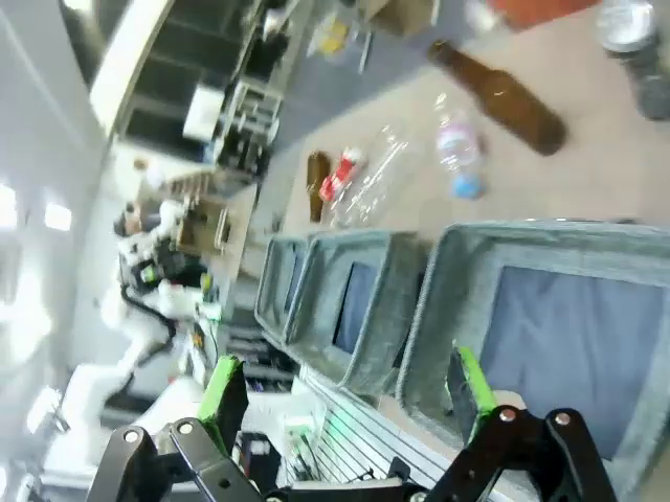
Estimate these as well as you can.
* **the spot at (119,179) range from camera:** 5.10 m
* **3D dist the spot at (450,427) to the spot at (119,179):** 6.02 m
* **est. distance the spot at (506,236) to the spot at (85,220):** 5.81 m
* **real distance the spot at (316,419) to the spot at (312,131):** 3.44 m
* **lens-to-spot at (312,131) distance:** 3.90 m
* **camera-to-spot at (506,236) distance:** 0.36 m
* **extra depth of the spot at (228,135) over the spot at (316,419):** 3.92 m
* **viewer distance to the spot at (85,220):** 4.69 m
